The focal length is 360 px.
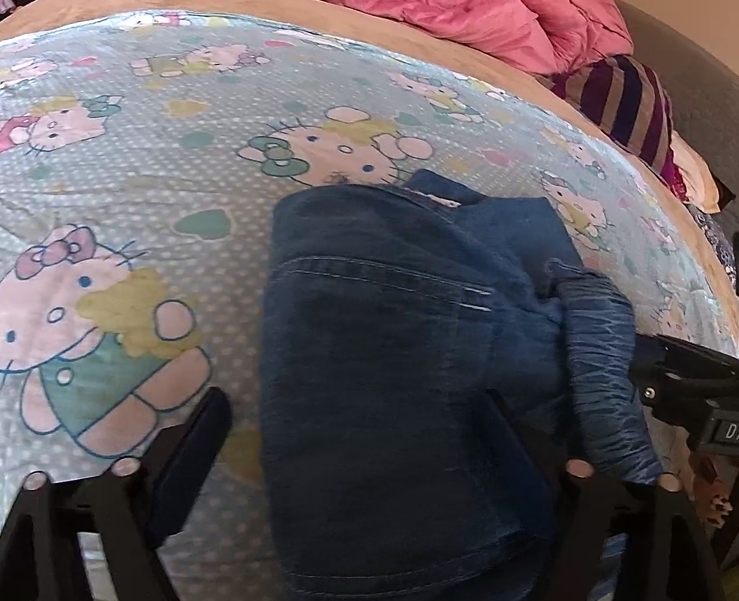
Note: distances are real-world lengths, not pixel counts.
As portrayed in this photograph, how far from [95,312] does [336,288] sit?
0.327 feet

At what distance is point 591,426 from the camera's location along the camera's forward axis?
0.100 meters

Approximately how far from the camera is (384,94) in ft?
0.960

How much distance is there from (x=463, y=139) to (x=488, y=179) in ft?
0.190

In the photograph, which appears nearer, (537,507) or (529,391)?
(537,507)

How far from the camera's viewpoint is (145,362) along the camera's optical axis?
11.0 centimetres

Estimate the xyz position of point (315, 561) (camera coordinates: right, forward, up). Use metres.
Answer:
(-0.013, 0.072, -0.066)

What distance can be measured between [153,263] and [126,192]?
0.179ft

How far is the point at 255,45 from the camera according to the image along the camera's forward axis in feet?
0.966

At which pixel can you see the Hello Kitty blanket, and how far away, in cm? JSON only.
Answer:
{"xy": [65, 207], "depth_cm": 12.9}

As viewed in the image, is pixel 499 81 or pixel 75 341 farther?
pixel 499 81

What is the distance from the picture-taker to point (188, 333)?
0.123 metres

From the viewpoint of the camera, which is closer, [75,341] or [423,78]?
[75,341]

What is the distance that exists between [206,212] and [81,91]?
0.202 meters

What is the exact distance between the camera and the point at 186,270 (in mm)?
137

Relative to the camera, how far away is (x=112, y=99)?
0.185m

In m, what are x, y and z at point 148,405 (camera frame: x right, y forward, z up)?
(-0.076, 0.103, -0.036)

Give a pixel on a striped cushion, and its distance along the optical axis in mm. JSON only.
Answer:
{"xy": [624, 98], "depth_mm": 638}

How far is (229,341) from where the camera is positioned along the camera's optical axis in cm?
12.7
